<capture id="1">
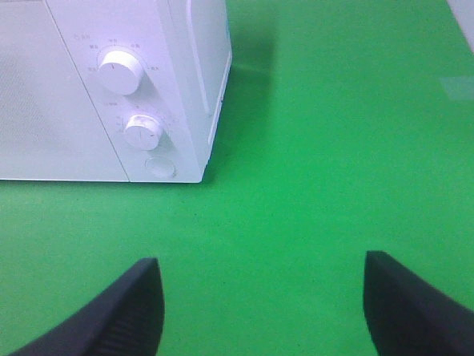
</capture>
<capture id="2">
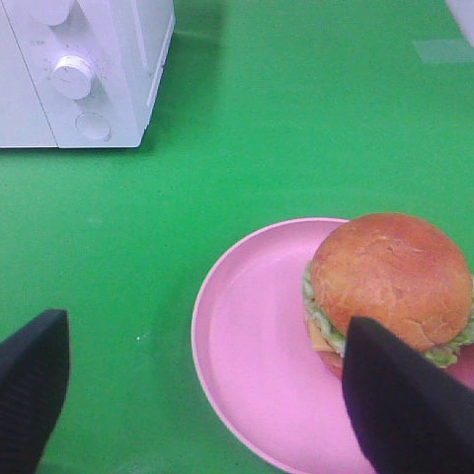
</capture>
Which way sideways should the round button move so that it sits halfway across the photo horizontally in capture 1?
right
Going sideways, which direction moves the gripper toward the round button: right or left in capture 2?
left
